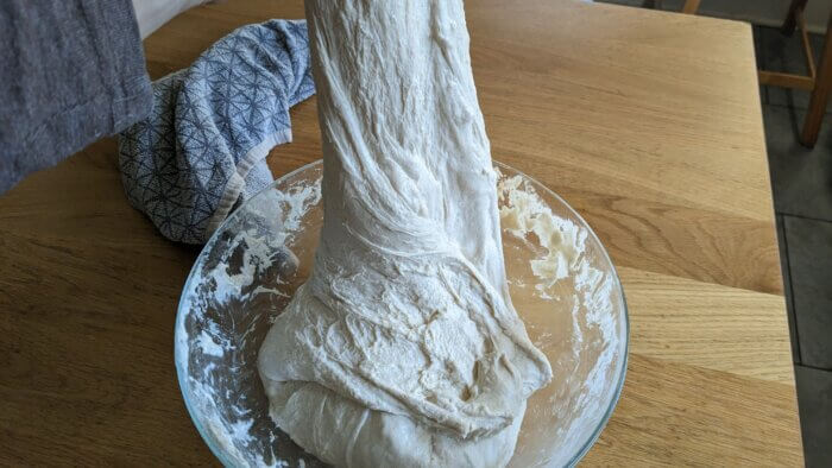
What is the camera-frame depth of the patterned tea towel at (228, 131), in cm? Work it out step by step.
Opposite edges: (128, 198), (308, 33)
True span parallel to the image plane: about 22.0 cm
Span in the image = sqrt((308 - 128)^2 + (198 - 33)^2) = 244 px
Focal length: about 670 px
Depth = focal length * true span / span in the image = 670 * 22.0 / 244 = 60.4 cm
